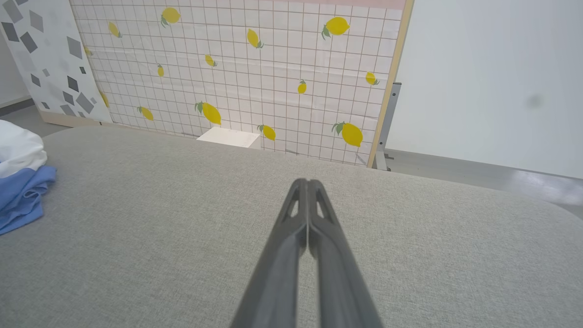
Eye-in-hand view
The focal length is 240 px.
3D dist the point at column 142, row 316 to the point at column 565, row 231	531 millimeters.
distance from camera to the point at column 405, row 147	1003 millimeters.
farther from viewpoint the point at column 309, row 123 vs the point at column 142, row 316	The point at column 309, row 123.
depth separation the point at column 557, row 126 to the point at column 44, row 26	163 millimeters.
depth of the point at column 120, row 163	398 millimeters.
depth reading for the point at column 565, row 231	317 millimeters.
